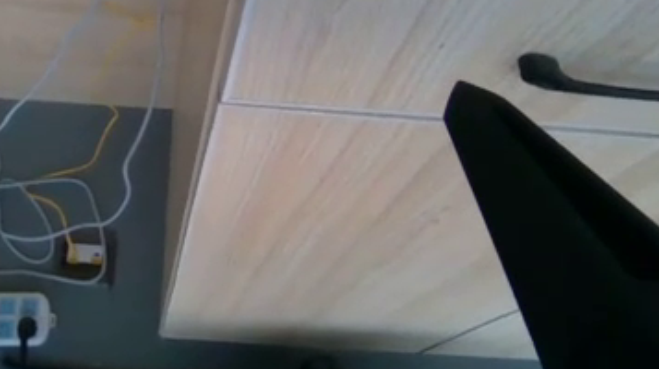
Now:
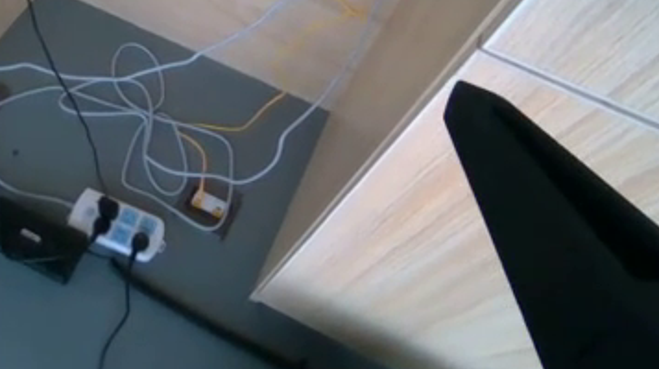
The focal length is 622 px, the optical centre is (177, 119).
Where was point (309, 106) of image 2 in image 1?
[145, 113]
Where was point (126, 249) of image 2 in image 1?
[15, 341]
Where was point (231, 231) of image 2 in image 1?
[117, 273]
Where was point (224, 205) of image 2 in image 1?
[100, 249]
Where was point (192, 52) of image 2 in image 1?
[15, 101]
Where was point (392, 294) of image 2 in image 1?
[278, 299]
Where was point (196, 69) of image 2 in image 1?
[23, 117]
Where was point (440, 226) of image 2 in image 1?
[284, 242]
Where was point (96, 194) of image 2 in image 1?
out of view
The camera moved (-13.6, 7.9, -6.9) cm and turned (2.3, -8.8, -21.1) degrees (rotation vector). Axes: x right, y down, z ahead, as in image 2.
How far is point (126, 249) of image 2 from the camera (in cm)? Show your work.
Same point in image 1: (15, 341)
Lens distortion: small
Without the rotation = (15, 341) rotated by (-2.3, 8.8, 21.1) degrees = (39, 305)
Parallax in x = 39 − 126 = -87 px
Pixels from centre = 39 − 177 = -138 px
Depth = (focal length × move right − pixels from centre × move ahead) / parallax = (622 × (-13.6) − (-138) × (-6.9)) / (-87) = (-8459.2 − 952.2) / (-87) = -9411.4 / (-87) = 108.2 cm
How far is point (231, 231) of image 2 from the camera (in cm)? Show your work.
Same point in image 1: (117, 273)
Lens distortion: small
Without the rotation = (117, 273) rotated by (-2.3, 8.8, 21.1) degrees = (154, 283)
Parallax in x = 154 − 231 = -77 px
Pixels from centre = 154 − 177 = -23 px
Depth = (focal length × move right − pixels from centre × move ahead) / parallax = (622 × (-13.6) − (-23) × (-6.9)) / (-77) = (-8459.2 − 158.7) / (-77) = -8617.9 / (-77) = 111.9 cm
